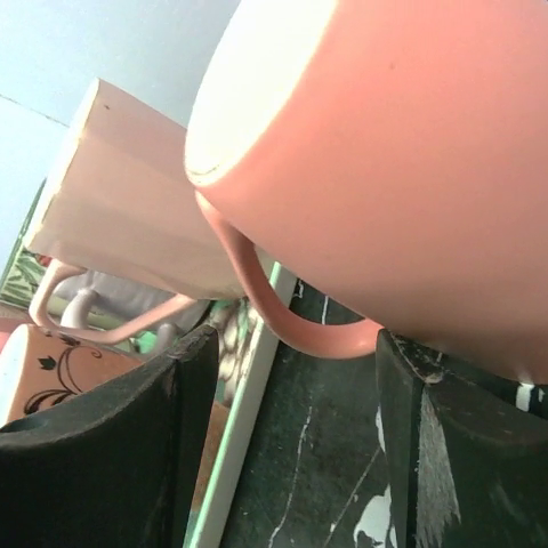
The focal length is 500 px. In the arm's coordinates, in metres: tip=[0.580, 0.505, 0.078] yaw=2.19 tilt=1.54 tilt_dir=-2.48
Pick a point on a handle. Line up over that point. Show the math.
Handle: pixel (324, 341)
Where the gripper would land: (294, 337)
Offset right in the image: about 0.005 m
Offset up in the image: about -0.002 m
Image right, in the arm's axes = (cos(yaw), sin(yaw)) = (cos(2.19), sin(2.19)) = (-0.580, 0.814)
Image up, in the arm's axes = (-sin(yaw), cos(yaw)) = (-0.814, -0.580)
Move = offset right * image right + offset up * image up = 0.005 * (-0.580, 0.814) + (-0.002) * (-0.814, -0.580) = (-0.001, 0.005) m
Target = tip + move = (0.580, 0.505) + (-0.001, 0.005) = (0.579, 0.510) m
Length of the move = sqrt((-0.001)^2 + 0.005^2) = 0.005 m
Lined up to begin with (within 0.02 m)? 0.005 < 0.02, so yes
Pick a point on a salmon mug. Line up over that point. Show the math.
Salmon mug: pixel (432, 151)
Where the gripper would land: (294, 337)
Offset right in the image: about 0.078 m
Offset up in the image: about -0.013 m (measured in the arm's xy plane; from this camera angle, the point appears above the landing spot)
Image right, in the arm's axes = (cos(yaw), sin(yaw)) = (cos(2.19), sin(2.19)) = (-0.580, 0.814)
Image up, in the arm's axes = (-sin(yaw), cos(yaw)) = (-0.814, -0.580)
Move = offset right * image right + offset up * image up = 0.078 * (-0.580, 0.814) + (-0.013) * (-0.814, -0.580) = (-0.035, 0.071) m
Target = tip + move = (0.580, 0.505) + (-0.035, 0.071) = (0.545, 0.576) m
Length of the move = sqrt((-0.035)^2 + 0.071^2) = 0.079 m
Lined up to begin with (within 0.02 m)? 0.079 >= 0.02, so no
